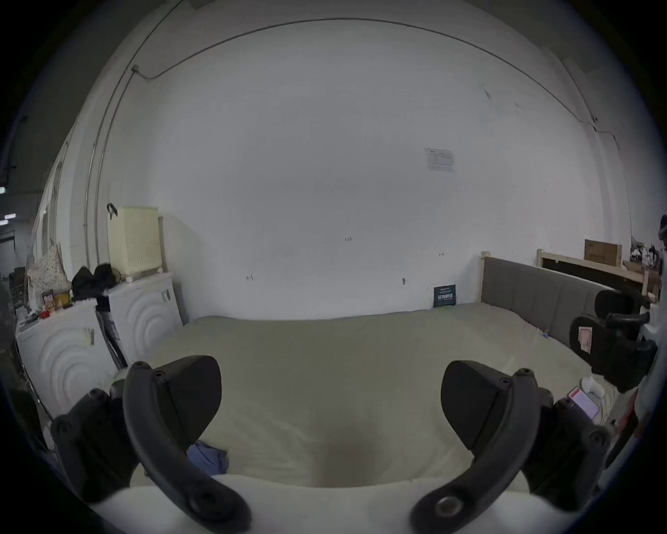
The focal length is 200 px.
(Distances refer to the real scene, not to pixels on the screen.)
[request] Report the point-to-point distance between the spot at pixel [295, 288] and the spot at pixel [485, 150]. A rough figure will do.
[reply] 67 in.
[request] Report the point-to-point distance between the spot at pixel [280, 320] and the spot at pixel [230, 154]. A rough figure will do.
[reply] 45 in.
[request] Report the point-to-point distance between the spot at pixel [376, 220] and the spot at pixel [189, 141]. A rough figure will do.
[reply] 60 in.
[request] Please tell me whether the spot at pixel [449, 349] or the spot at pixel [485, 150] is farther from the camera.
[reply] The spot at pixel [485, 150].
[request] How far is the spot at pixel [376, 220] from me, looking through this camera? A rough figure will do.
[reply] 44 in.
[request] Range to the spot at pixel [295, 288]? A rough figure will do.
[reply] 47 in.
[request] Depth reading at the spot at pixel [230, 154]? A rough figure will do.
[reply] 42 in.
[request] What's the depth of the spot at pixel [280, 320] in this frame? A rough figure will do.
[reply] 48 in.
